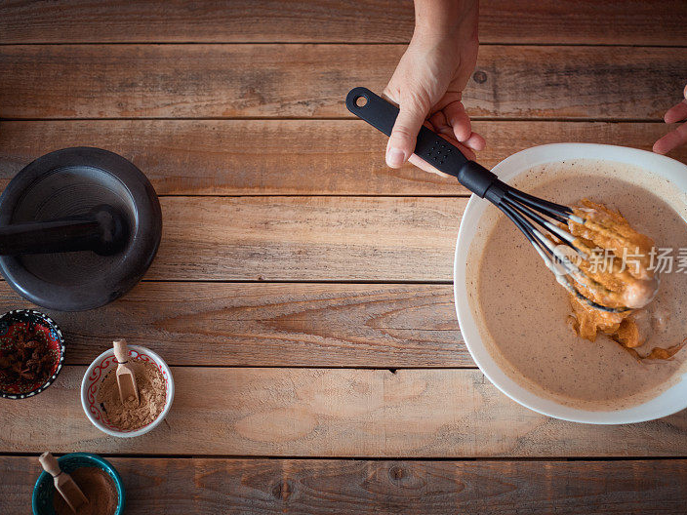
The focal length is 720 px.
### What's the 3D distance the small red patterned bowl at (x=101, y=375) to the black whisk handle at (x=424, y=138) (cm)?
about 36.0 centimetres

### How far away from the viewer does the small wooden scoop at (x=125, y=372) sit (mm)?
about 641 millimetres

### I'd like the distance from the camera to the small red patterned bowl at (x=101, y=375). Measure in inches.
about 25.6 inches

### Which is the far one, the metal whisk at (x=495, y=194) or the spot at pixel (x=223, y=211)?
the spot at pixel (x=223, y=211)

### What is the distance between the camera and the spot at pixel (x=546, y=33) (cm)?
about 75.0 centimetres

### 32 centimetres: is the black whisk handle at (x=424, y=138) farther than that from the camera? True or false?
true

